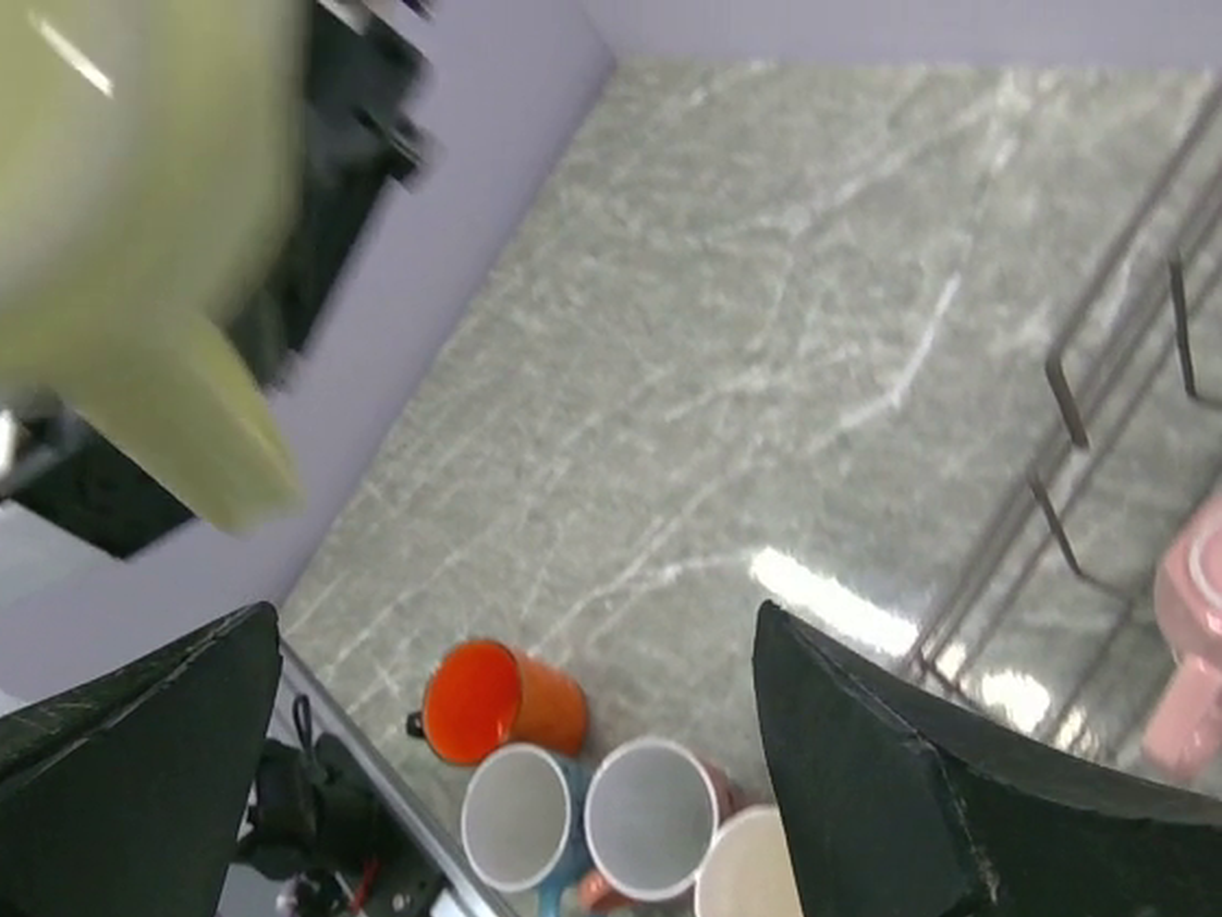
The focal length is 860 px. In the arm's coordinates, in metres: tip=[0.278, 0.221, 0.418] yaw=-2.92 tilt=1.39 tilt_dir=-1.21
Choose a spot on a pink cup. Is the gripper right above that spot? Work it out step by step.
Pink cup: at (1186, 728)
Spot straight below the gripper: (511, 624)
Gap right in the image: about 0.090 m
Gap up in the image: about 0.027 m (measured in the arm's xy plane; from this camera angle, the point appears below the landing spot)
Image right, in the arm's axes = (cos(yaw), sin(yaw)) = (cos(-2.92), sin(-2.92)) = (-0.976, -0.220)
Image up, in the arm's axes = (-sin(yaw), cos(yaw)) = (0.220, -0.976)
Move = gap right * image right + gap up * image up = 0.090 * (-0.976, -0.220) + 0.027 * (0.220, -0.976) = (-0.082, -0.046) m
Target = tip + move = (0.278, 0.221) + (-0.082, -0.046) = (0.196, 0.175) m
Distance to move = sqrt((-0.082)^2 + (-0.046)^2) = 0.094 m
Lined up (within 0.02 m)? 0.094 >= 0.02, so no
